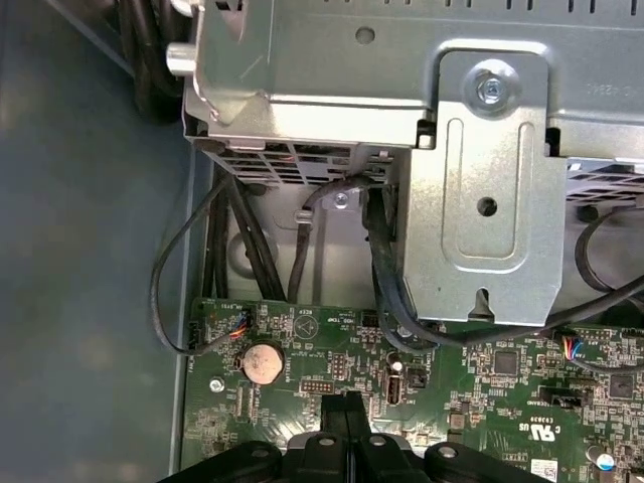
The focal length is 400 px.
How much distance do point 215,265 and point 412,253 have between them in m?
0.131

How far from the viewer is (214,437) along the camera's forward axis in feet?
0.673

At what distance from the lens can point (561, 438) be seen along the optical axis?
0.199m

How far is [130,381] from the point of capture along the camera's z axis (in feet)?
0.499

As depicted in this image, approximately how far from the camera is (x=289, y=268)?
0.728 ft

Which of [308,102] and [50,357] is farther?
[308,102]

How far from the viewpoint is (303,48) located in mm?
125

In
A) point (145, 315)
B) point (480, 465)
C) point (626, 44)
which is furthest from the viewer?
point (145, 315)

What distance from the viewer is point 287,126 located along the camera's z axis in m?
0.126

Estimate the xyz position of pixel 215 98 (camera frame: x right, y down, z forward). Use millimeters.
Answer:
(-20, -28, 76)

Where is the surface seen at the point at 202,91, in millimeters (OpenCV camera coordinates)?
(-20, -27, 69)

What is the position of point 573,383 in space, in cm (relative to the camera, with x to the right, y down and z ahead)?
(12.7, 7.0, 19.9)

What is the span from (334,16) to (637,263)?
0.206 metres

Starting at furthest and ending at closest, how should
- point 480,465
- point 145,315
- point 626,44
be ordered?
point 145,315
point 626,44
point 480,465

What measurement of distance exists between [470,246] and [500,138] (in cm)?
3.4

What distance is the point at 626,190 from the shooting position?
169 mm

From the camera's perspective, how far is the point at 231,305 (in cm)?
20.7

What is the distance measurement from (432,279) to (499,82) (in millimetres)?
64

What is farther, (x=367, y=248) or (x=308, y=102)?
(x=367, y=248)

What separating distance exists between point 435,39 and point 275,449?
127mm

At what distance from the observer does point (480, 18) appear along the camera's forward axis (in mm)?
122

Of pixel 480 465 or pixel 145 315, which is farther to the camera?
pixel 145 315

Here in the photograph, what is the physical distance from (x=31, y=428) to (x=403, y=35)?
150mm
